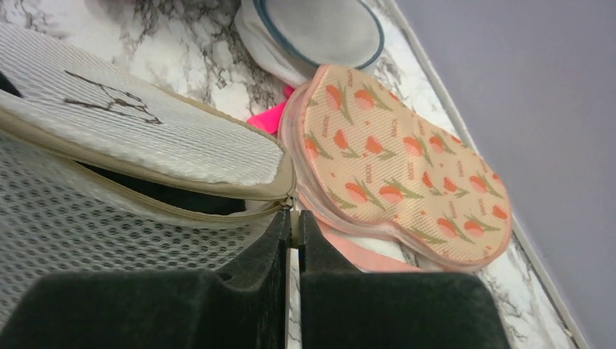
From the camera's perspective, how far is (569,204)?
424 millimetres

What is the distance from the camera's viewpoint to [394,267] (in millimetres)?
334

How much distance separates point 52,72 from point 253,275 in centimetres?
13.3

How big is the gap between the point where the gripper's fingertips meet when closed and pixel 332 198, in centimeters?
15.7

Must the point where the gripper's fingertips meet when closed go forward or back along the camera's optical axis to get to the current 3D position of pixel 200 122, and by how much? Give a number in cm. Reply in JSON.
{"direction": "forward", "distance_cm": 2.4}

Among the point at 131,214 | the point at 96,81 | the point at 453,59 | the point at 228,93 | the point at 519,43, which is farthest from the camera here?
the point at 453,59

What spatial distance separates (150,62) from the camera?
1.017 feet

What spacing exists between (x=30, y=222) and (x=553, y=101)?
53.9 cm

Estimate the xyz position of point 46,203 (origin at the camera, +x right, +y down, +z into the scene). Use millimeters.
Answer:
(-102, 10, 121)

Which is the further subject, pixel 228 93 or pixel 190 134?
pixel 228 93

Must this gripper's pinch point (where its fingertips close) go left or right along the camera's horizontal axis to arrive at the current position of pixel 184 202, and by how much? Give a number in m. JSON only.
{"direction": "left", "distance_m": 0.047}

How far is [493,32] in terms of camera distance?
461 mm

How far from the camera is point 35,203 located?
12.1cm

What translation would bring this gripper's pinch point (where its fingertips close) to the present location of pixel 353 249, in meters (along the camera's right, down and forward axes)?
(0.050, 0.055, 0.165)

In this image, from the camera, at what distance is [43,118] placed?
0.11 metres

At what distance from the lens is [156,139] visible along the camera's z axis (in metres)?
0.14

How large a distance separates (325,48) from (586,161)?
0.36m

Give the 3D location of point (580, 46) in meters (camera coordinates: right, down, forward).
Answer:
(0.332, -0.160, 0.383)

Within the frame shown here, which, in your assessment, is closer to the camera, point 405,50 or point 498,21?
point 498,21

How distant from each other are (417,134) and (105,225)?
1.115 ft

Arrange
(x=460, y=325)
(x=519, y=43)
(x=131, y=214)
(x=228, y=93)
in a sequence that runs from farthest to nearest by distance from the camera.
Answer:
(x=519, y=43) > (x=228, y=93) > (x=131, y=214) > (x=460, y=325)

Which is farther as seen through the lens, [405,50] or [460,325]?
[405,50]

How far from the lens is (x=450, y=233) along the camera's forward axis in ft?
1.16

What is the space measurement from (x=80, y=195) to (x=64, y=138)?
0.02m

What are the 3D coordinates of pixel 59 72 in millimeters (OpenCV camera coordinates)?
(-111, -46, 137)

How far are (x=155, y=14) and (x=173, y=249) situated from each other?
0.31 meters

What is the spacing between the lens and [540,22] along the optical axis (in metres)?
0.41
